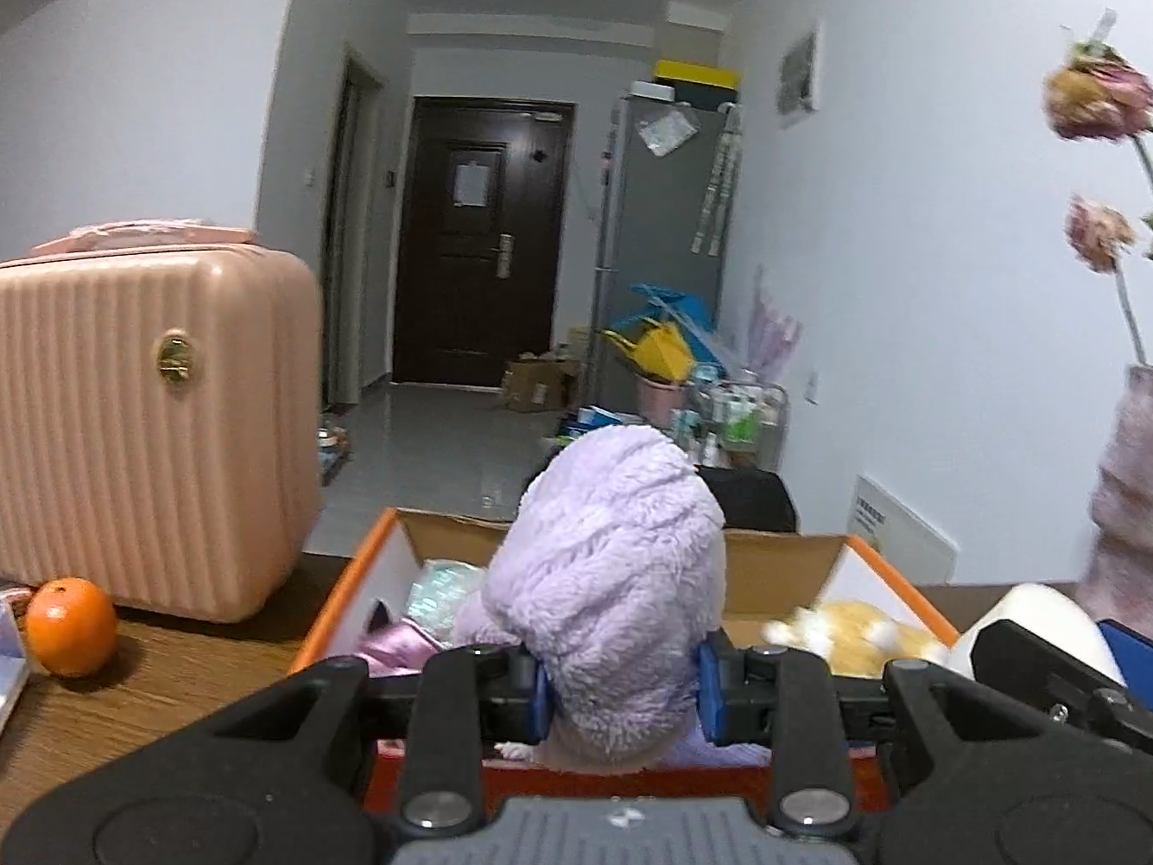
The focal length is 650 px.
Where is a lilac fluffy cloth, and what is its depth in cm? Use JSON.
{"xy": [605, 576], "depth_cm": 11.1}
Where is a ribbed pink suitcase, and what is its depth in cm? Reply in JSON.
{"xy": [130, 393], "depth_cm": 28.4}
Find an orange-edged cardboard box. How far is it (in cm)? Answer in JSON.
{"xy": [773, 572], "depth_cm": 44.8}
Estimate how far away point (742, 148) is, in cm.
257.3
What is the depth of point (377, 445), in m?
3.142
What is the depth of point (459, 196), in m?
4.197
